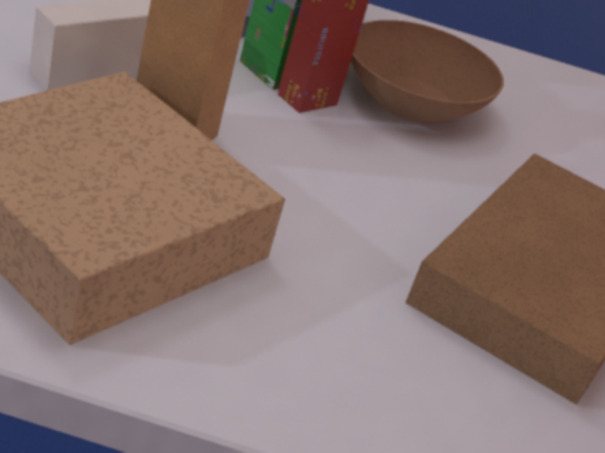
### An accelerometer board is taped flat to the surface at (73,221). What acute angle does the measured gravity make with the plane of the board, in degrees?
90°

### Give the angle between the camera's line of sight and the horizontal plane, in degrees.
35°

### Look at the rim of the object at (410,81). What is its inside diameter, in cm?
11.9cm

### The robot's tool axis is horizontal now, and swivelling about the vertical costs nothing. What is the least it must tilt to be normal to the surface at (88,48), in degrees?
0°

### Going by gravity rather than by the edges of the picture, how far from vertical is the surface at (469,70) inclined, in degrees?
37°

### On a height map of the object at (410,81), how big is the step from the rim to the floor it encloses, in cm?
3.4cm

